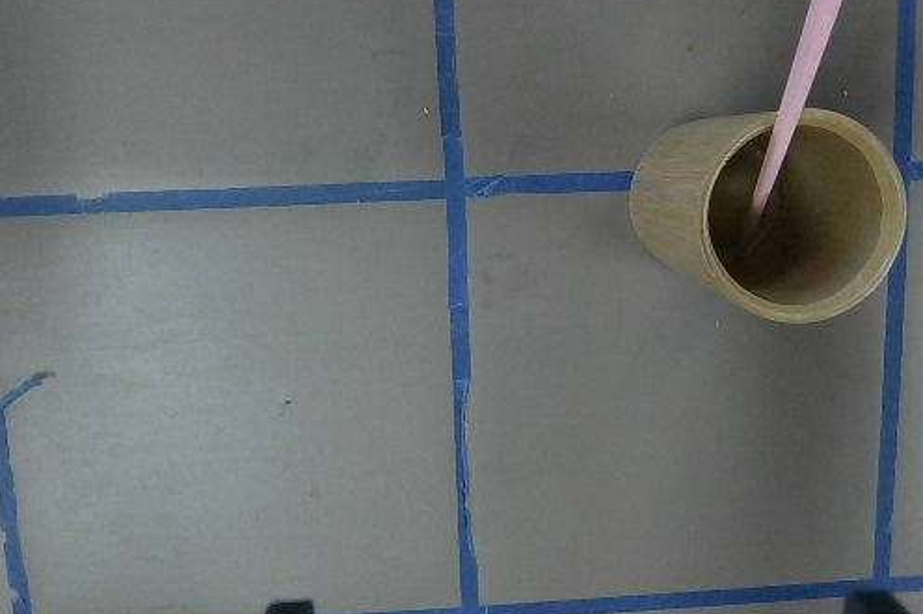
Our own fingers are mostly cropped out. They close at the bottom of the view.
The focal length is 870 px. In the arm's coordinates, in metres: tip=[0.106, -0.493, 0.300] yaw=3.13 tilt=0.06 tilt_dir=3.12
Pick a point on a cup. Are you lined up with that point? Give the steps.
Cup: at (827, 244)
Going straight down, the gripper lands at: (497, 346)
Error right in the image ≈ 0.143 m
Error up in the image ≈ 0.056 m
Image right, in the arm's axes = (cos(yaw), sin(yaw)) = (cos(3.13), sin(3.13)) = (-1.000, 0.012)
Image up, in the arm's axes = (-sin(yaw), cos(yaw)) = (-0.012, -1.000)
Move = error right × image right + error up × image up = 0.143 × (-1.000, 0.012) + 0.056 × (-0.012, -1.000) = (-0.144, -0.054) m
Target = tip + move = (0.106, -0.493) + (-0.144, -0.054) = (-0.038, -0.547) m
Distance to move = √((-0.144)² + (-0.054)²) = 0.154 m
Lined up (within 0.02 m)? 0.154 ≥ 0.02, so no
